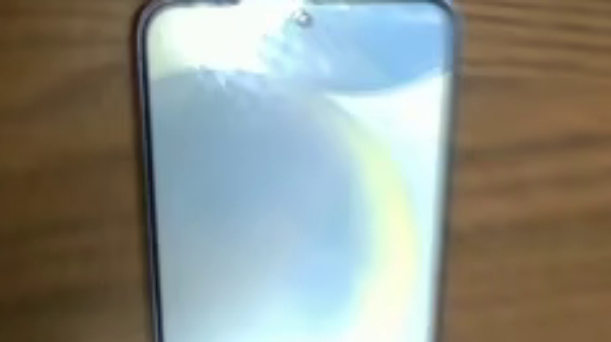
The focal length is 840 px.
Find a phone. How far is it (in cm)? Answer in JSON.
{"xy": [299, 79], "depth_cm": 19.5}
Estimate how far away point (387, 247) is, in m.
0.214
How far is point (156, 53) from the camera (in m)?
0.188
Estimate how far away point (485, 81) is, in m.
0.212
